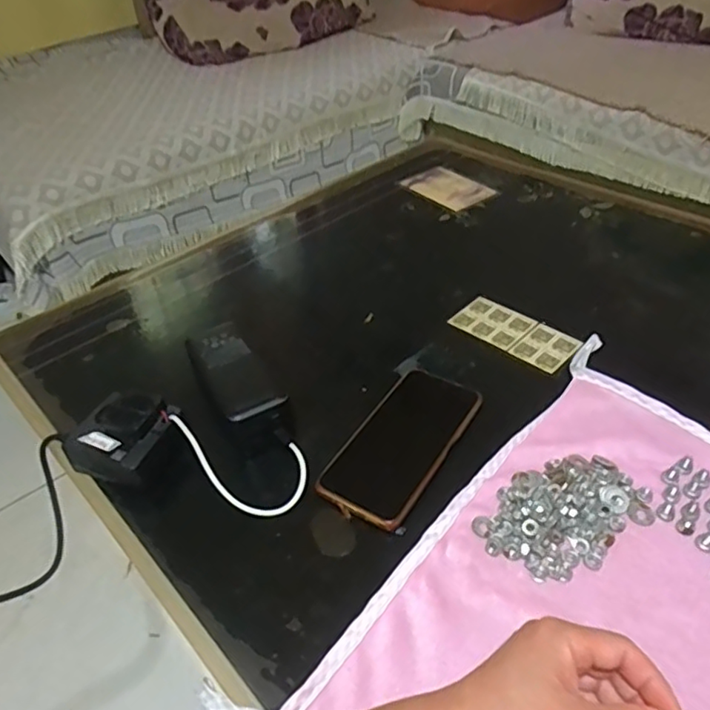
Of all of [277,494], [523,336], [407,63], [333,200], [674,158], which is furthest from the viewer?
[407,63]

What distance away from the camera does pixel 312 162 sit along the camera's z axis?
1477 millimetres

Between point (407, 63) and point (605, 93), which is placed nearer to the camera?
point (605, 93)

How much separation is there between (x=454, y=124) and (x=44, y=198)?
0.970 metres

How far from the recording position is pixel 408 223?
2.604ft

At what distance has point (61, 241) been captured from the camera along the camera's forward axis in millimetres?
1106

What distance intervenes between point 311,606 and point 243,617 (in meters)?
0.047

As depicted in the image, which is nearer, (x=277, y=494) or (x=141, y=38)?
(x=277, y=494)

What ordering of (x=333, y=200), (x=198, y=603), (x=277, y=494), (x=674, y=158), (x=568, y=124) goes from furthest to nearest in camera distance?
(x=568, y=124), (x=674, y=158), (x=333, y=200), (x=277, y=494), (x=198, y=603)

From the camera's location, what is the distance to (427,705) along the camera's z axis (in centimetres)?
31.2

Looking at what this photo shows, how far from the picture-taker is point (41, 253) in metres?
1.087

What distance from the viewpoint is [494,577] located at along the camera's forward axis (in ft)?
1.344

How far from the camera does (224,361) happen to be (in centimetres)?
53.3

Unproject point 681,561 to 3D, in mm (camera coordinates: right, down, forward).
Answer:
(225, 142, 406)

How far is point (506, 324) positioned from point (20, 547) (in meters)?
0.861

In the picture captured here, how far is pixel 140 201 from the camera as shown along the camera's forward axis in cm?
120.1

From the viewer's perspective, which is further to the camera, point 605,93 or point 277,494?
point 605,93

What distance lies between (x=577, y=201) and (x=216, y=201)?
82.5 cm

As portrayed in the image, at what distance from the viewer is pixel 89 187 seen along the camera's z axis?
1127 mm

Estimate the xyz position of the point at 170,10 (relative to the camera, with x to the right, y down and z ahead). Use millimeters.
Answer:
(-512, -954, 1627)

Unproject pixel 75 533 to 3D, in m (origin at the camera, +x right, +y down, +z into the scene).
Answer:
(-0.442, 0.283, 0.930)

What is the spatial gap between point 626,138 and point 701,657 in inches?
43.27

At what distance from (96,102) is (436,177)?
0.894 m
